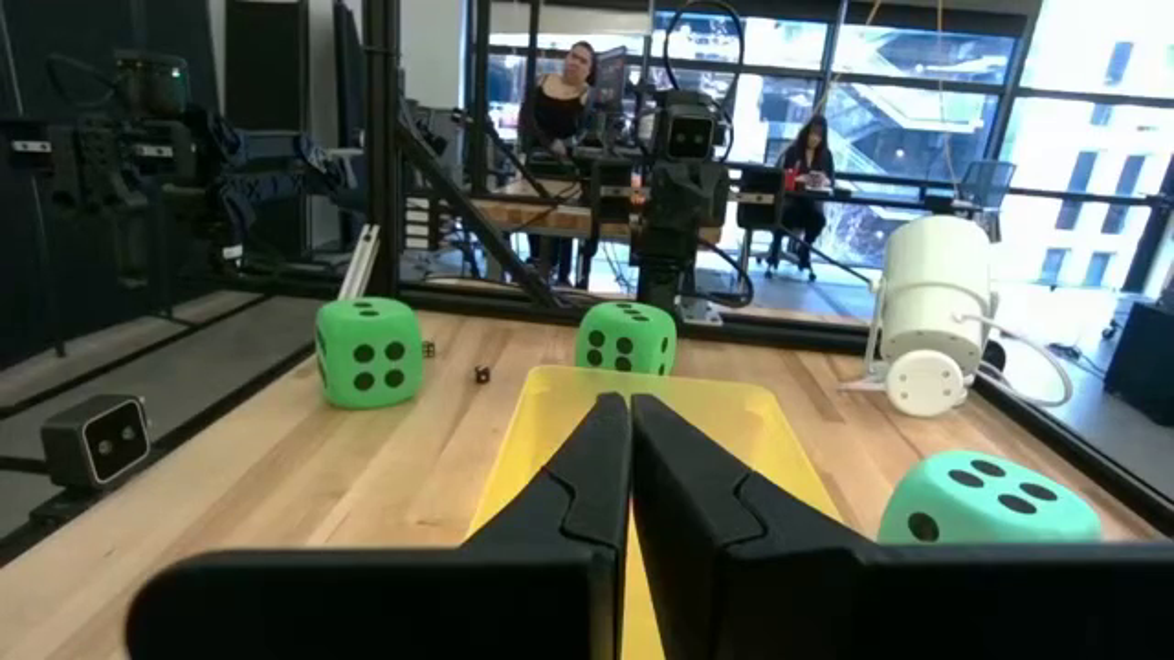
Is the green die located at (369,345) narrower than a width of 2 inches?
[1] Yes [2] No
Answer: [2] No
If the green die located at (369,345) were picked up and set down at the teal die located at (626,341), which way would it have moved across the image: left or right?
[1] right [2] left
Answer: [1] right
